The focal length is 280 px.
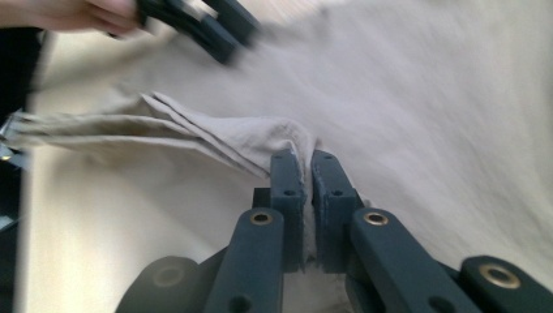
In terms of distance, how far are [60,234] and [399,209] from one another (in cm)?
22.6

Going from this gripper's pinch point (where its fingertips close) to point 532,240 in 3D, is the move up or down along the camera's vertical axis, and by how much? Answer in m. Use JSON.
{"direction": "down", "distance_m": 0.029}

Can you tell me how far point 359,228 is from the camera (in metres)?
0.067

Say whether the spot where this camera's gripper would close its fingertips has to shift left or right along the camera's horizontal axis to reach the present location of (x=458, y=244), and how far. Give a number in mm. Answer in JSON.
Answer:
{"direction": "right", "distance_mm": 72}

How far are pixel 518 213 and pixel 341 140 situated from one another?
9.6 cm

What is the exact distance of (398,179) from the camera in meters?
0.163

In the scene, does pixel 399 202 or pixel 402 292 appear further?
pixel 399 202

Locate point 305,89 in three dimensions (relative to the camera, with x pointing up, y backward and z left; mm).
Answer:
(51, -217, -23)

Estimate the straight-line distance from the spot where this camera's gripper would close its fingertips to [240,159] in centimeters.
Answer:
5.0

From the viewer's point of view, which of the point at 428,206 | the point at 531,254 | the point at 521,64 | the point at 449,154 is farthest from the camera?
the point at 521,64

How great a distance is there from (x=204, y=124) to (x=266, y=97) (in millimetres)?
69

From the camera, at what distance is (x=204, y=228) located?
0.176 meters

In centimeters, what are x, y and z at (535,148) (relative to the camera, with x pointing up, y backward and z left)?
(0.4, -15.4, -14.2)

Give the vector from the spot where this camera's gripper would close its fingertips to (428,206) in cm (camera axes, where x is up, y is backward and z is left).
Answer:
(-1.9, -3.1, -6.8)

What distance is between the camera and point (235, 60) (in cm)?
24.6

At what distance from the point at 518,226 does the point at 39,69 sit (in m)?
0.452

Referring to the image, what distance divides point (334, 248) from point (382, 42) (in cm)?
19.9

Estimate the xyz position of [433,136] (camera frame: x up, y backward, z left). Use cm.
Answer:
(1.2, -17.4, -9.7)

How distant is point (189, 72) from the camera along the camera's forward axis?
0.841ft

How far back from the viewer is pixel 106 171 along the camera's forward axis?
21.7 cm

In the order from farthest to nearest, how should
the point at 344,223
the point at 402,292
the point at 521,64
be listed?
the point at 521,64 > the point at 344,223 > the point at 402,292

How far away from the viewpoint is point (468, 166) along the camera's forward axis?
156 mm

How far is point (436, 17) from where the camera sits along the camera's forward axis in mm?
223

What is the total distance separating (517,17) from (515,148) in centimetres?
11.8

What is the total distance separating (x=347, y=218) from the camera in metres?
0.079

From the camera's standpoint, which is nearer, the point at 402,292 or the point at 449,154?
the point at 402,292

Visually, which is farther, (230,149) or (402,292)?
(230,149)
